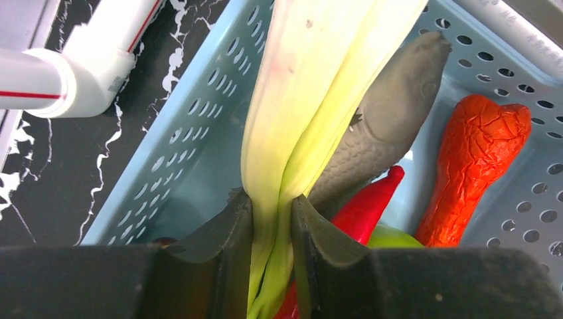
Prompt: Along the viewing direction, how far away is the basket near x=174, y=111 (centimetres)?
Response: That's 10.9 centimetres.

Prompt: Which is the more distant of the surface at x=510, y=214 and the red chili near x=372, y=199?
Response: The surface at x=510, y=214.

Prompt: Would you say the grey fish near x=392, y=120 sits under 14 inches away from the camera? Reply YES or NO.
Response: YES

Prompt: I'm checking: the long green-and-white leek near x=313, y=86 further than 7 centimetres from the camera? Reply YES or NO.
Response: YES

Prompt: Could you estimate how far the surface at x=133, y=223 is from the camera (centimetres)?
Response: Approximately 14.8 centimetres.

